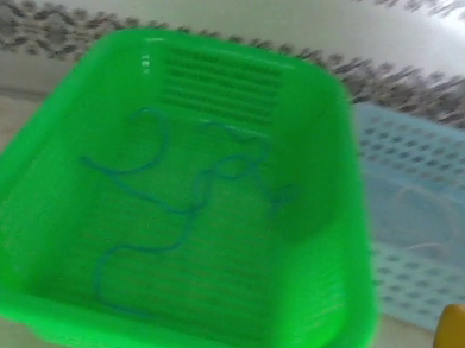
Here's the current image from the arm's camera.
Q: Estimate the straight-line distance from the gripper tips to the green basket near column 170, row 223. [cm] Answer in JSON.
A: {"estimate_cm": 33.9}
